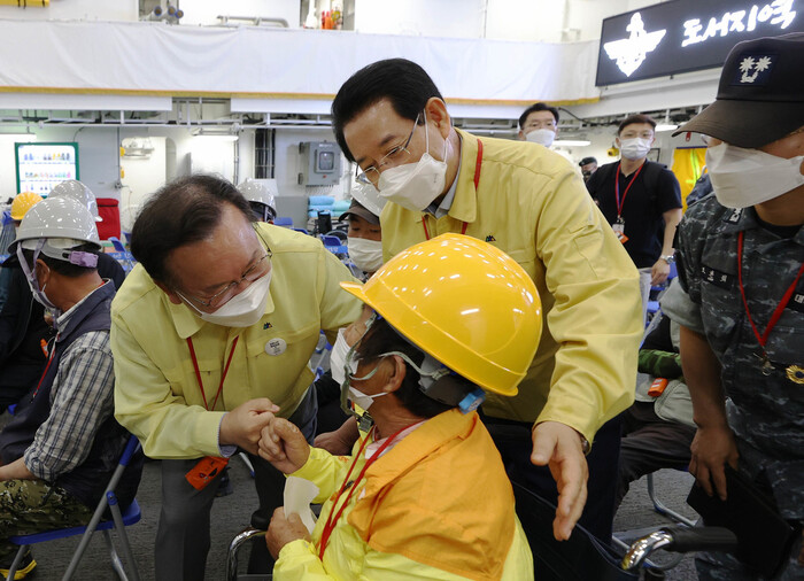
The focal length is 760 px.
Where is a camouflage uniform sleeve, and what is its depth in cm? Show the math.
Location: (688, 270)
Opposite edges: (681, 324), (696, 204)
Size in the image = √((696 - 681)² + (324 - 204)²) = 121 px
Real size ≈ 20.9 cm
Depth = focal length · real size / size in the image = 760 · 20.9 / 121 = 131.3 cm
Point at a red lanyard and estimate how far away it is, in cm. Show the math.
Location: (352, 487)
Opposite edges: (318, 557), (404, 426)
Size in the image = √((404 - 318)² + (557 - 426)²) = 157 px
Real size ≈ 22.9 cm
Depth = focal length · real size / size in the image = 760 · 22.9 / 157 = 110.9 cm
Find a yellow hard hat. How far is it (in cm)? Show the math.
Location: (461, 308)
Opposite edges: (385, 264), (534, 351)
Size in the image = √((534 - 385)² + (351 - 264)²) = 173 px
Real size ≈ 23.4 cm
Depth = focal length · real size / size in the image = 760 · 23.4 / 173 = 102.8 cm
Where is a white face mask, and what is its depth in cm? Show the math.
Location: (416, 179)
Opposite edges: (393, 201), (448, 140)
Size in the image = √((448 - 393)² + (201 - 140)²) = 82 px
Real size ≈ 13.7 cm
Depth = focal length · real size / size in the image = 760 · 13.7 / 82 = 127.0 cm
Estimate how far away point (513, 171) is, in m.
1.225
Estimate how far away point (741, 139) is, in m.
1.084
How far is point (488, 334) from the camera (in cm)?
101.4
